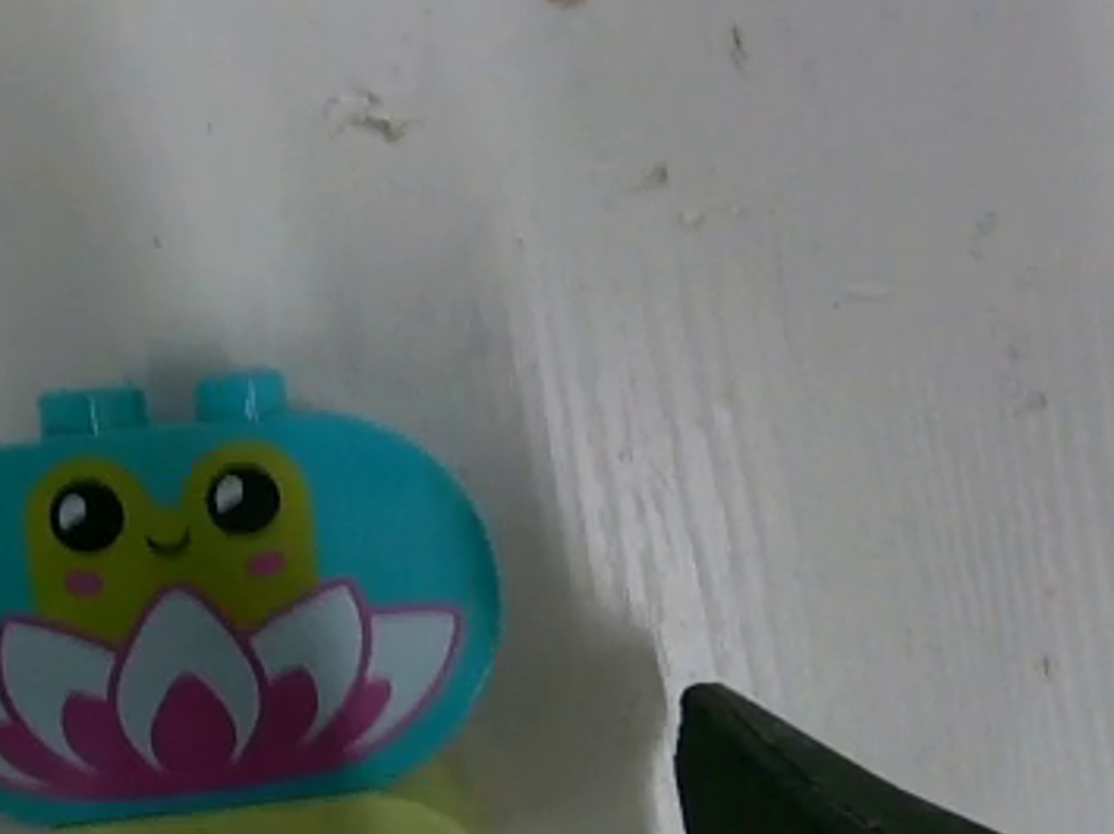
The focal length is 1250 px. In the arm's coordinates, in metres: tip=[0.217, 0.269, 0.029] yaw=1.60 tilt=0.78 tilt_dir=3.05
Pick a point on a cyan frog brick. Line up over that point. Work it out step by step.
Cyan frog brick: pixel (174, 621)
Where the gripper would land: (331, 720)
Gap right in the image ≈ -0.018 m
Gap up in the image ≈ 0.016 m
Image right, in the arm's axes = (cos(yaw), sin(yaw)) = (cos(1.60), sin(1.60)) = (-0.029, 1.000)
Image up, in the arm's axes = (-sin(yaw), cos(yaw)) = (-1.000, -0.029)
Move = gap right · image right + gap up · image up = -0.018 · (-0.029, 1.000) + 0.016 · (-1.000, -0.029) = (-0.015, -0.018) m
New position = tip + move = (0.217, 0.269) + (-0.015, -0.018) = (0.202, 0.251) m
Length of the move = √((-0.015)² + (-0.018)²) = 0.023 m
Lined up already (within 0.02 m)? 0.023 ≥ 0.02, so no
